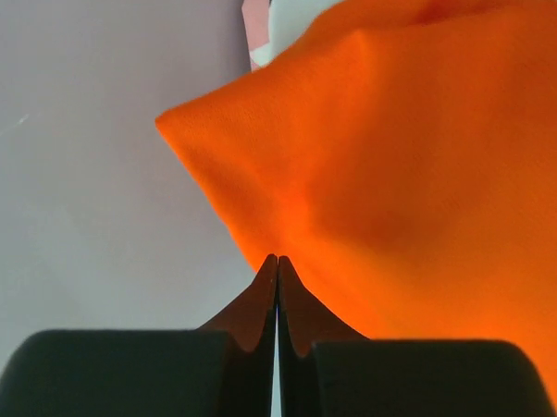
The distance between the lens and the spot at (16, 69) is 12 cm.
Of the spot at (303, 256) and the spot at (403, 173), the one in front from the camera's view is the spot at (403, 173).
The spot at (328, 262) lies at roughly 15 cm from the camera.
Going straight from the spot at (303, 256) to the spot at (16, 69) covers 12 cm.
